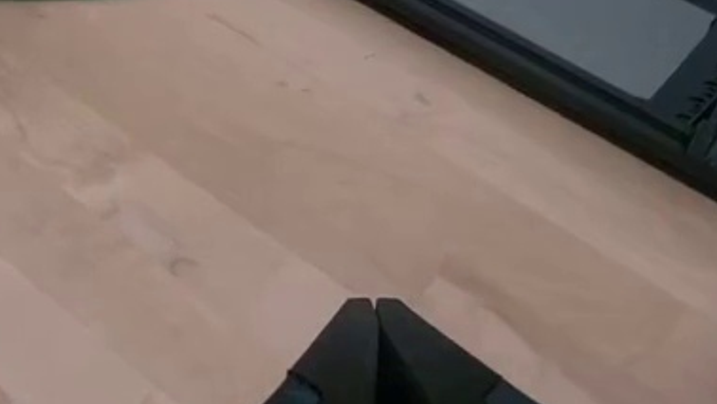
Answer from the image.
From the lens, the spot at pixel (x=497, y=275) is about 32.1cm away.
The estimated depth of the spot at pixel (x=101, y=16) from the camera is 38.4cm.
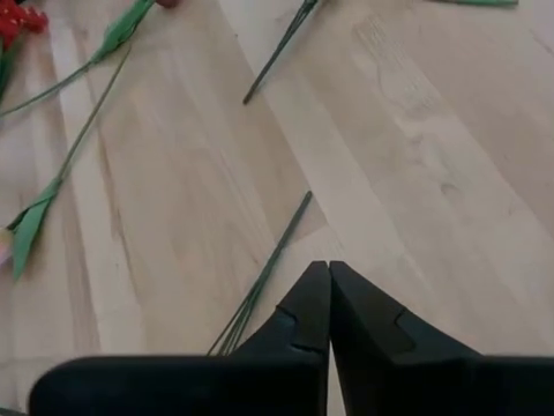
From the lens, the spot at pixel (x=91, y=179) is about 42.0cm away.
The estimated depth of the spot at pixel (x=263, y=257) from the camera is 32.5cm.
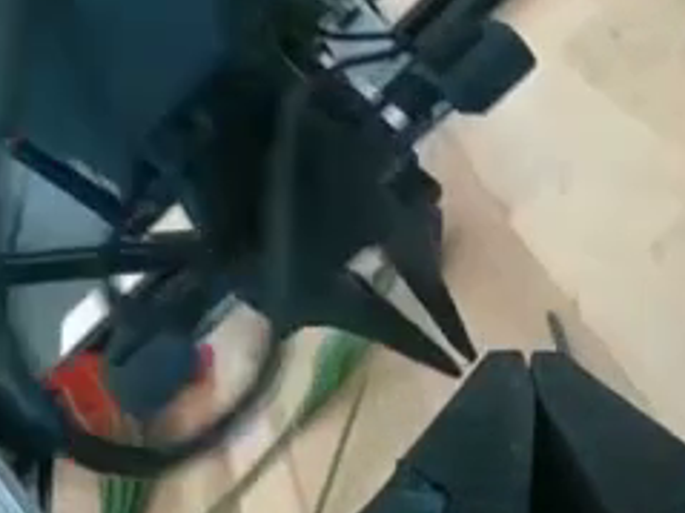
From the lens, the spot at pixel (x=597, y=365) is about 43.1cm away.
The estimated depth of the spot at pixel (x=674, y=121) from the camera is 48.5cm.
